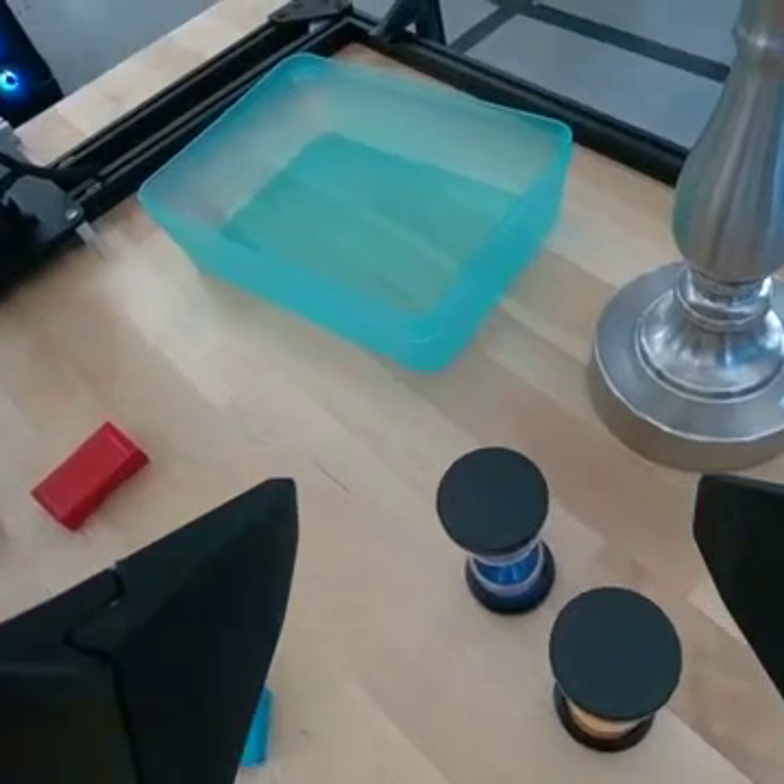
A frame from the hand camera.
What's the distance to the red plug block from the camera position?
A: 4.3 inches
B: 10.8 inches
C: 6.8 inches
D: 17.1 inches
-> D
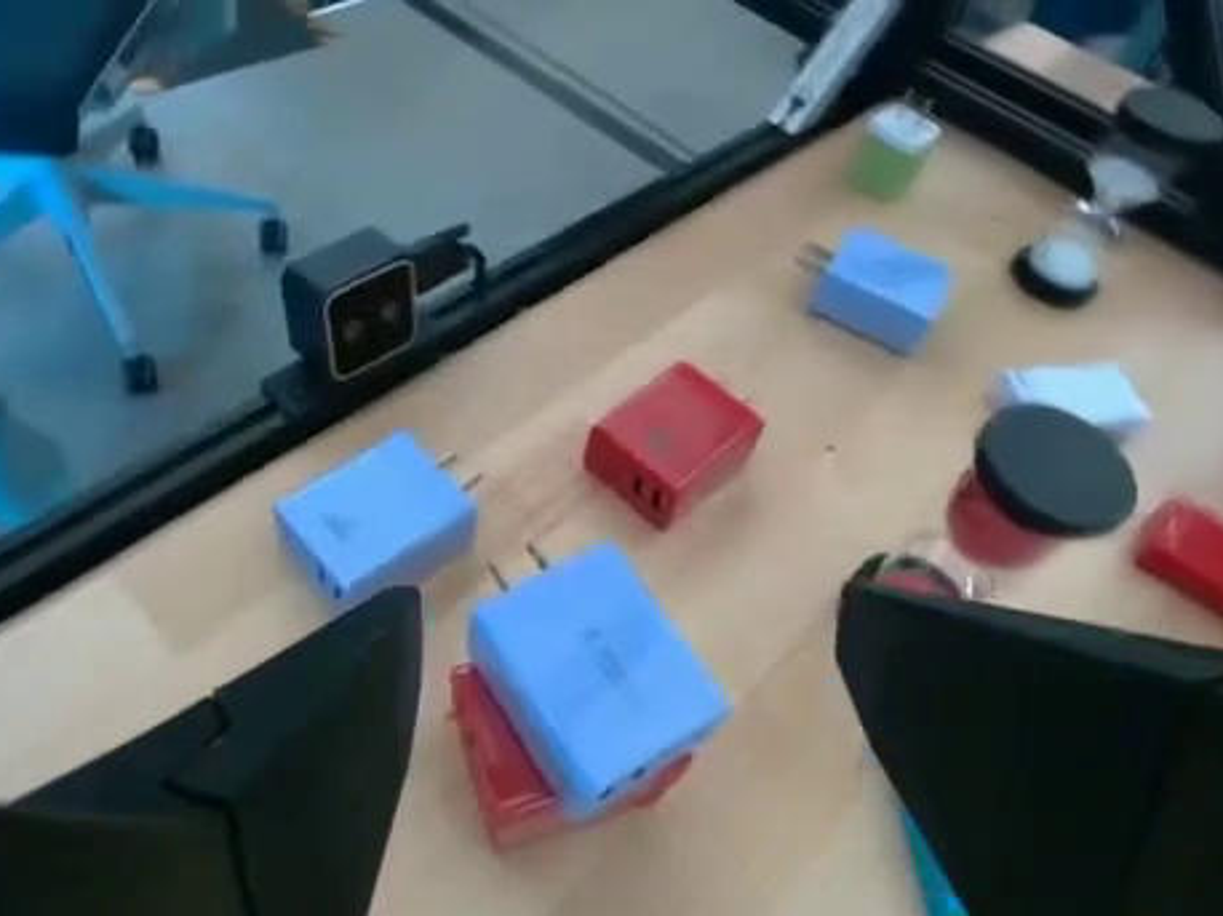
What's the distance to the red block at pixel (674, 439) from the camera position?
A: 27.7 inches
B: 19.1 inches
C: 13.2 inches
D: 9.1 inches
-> C
